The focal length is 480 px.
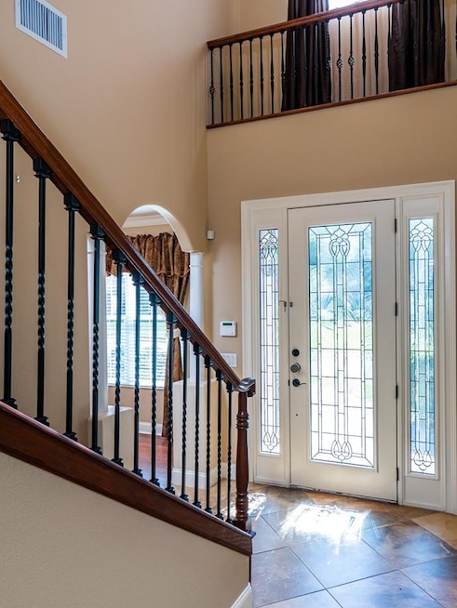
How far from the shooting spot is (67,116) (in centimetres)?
272

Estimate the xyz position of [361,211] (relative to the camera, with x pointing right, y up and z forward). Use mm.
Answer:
(1040, 722, 3715)

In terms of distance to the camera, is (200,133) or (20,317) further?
(200,133)

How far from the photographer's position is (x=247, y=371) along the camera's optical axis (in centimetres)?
411

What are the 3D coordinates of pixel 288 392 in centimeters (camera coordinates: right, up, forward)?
(51, -74, 397)

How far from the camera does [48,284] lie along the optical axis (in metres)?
2.50

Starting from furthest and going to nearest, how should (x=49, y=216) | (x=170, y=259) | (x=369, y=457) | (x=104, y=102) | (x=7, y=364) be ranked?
(x=170, y=259), (x=369, y=457), (x=104, y=102), (x=49, y=216), (x=7, y=364)

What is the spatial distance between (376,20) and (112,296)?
4.31 metres

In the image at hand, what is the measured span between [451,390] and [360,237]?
4.38 ft

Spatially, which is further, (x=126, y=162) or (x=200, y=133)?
(x=200, y=133)

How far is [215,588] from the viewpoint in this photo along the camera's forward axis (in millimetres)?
2104

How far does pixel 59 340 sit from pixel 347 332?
86.6 inches

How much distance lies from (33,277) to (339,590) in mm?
2298

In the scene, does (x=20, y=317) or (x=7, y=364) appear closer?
(x=7, y=364)

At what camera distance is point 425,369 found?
3.53m

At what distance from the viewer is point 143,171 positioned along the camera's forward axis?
3.39m

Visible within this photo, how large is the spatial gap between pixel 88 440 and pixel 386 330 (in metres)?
2.26

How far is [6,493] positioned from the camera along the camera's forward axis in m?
1.14

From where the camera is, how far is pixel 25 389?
2.34 m

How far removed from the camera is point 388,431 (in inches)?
143

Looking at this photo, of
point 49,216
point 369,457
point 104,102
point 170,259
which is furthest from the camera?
point 170,259

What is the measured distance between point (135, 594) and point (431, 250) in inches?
117

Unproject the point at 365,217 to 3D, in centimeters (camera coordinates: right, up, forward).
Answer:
(107, 68, 370)
